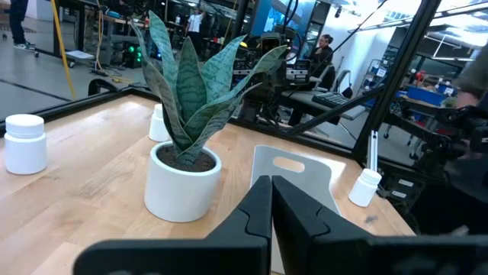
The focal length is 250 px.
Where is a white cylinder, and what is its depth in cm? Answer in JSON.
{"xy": [361, 194], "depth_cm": 49.6}
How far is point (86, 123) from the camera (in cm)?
49.8
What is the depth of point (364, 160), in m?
0.757
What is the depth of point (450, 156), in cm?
74.0
